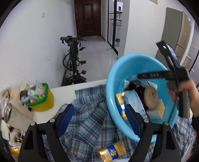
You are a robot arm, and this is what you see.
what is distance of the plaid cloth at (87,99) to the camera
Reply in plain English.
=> 32.6 cm, roughly.
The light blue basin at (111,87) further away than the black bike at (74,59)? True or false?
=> False.
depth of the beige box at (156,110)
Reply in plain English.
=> It's about 20.0 cm away.
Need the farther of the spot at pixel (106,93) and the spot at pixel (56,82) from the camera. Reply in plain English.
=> The spot at pixel (56,82) sits farther back.
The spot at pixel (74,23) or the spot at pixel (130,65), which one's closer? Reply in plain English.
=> The spot at pixel (130,65) is closer to the camera.
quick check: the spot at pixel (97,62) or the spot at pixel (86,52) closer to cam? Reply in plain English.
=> I'd say the spot at pixel (97,62).
